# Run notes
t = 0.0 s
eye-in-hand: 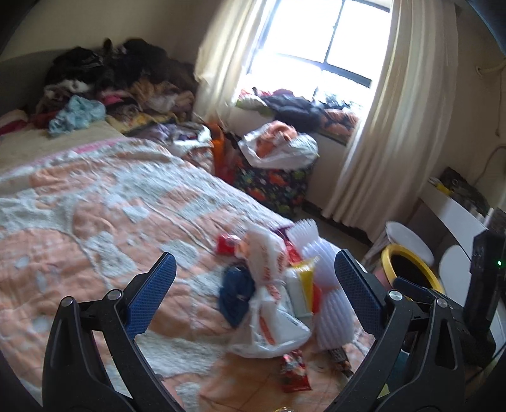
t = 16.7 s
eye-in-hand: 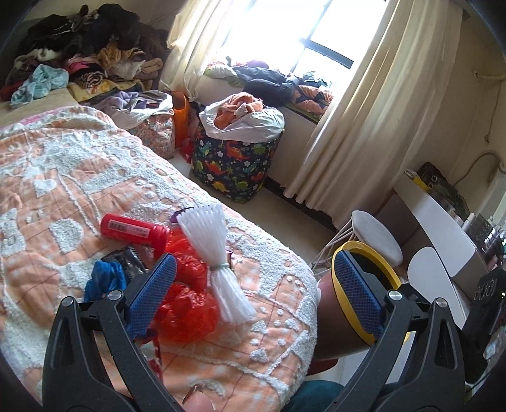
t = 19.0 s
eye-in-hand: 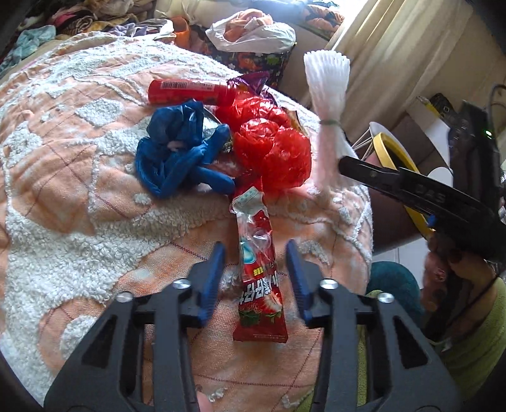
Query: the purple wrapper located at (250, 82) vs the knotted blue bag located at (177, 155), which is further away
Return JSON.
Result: {"value": "purple wrapper"}
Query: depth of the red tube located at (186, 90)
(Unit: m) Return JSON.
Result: {"value_m": 0.166}
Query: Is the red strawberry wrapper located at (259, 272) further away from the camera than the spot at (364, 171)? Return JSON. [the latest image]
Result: {"value": false}
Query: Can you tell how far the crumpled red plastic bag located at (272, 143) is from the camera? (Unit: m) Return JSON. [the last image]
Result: {"value_m": 0.144}
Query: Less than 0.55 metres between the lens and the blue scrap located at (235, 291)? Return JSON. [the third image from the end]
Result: {"value": true}
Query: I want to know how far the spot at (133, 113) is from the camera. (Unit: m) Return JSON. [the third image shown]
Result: {"value_m": 0.153}
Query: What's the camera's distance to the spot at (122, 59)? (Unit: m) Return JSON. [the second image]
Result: {"value_m": 0.896}
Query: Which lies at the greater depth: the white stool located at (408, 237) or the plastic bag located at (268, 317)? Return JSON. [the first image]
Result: {"value": "white stool"}
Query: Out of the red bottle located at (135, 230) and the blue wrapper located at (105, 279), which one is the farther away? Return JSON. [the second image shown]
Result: {"value": "red bottle"}
